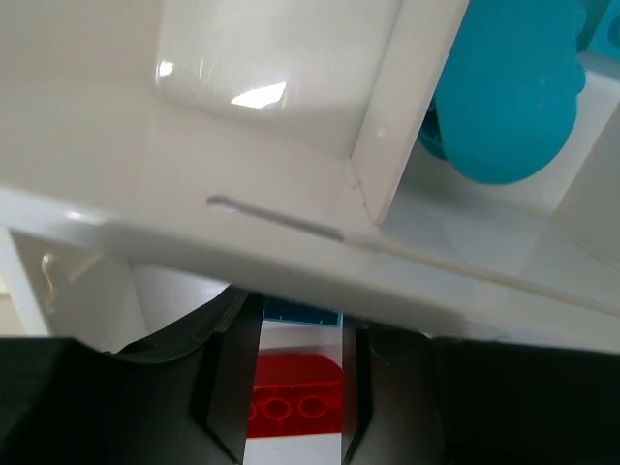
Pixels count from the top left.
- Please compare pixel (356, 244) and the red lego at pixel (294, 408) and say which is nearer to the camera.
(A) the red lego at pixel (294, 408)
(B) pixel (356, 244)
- (B)
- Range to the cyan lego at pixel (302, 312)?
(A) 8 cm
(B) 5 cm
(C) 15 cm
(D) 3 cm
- (C)
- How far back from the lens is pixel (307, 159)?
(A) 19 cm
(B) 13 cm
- (B)
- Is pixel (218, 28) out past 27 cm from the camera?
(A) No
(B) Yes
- (A)
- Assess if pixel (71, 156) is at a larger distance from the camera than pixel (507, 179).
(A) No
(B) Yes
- (A)
